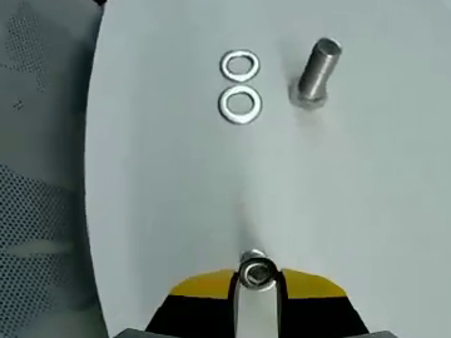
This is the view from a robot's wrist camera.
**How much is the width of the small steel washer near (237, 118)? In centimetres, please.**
About 4 centimeters.

